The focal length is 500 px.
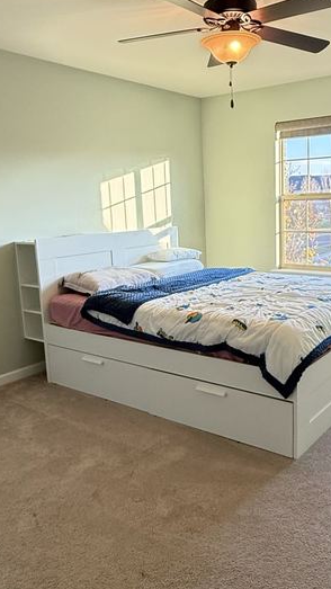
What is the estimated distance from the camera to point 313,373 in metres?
2.68

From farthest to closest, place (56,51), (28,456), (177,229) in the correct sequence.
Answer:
(177,229) → (56,51) → (28,456)

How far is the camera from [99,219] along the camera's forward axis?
474 centimetres

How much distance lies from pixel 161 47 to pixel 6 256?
1997mm

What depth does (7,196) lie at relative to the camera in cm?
405

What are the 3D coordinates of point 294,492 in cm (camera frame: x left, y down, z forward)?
(-63, 95, 236)

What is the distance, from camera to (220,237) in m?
5.88

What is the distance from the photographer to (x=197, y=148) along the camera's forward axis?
5748 millimetres

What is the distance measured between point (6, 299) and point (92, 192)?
4.11 feet

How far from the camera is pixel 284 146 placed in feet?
17.1

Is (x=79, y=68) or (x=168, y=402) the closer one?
(x=168, y=402)

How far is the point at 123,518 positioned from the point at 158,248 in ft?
10.3

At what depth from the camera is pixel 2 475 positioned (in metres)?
2.75

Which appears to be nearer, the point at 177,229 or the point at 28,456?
the point at 28,456

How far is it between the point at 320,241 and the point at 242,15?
9.85 feet

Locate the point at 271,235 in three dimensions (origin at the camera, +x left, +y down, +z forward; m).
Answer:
(-1.19, -0.65, 5.40)

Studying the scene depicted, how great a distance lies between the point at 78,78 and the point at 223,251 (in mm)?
2490

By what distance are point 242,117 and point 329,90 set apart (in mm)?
1029

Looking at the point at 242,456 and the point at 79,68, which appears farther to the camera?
the point at 79,68

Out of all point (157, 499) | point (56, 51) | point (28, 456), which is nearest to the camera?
point (157, 499)

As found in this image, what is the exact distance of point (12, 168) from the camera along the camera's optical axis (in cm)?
404

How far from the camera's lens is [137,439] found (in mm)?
2998

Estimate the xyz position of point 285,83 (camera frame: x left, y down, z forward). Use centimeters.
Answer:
(-124, -216, 496)
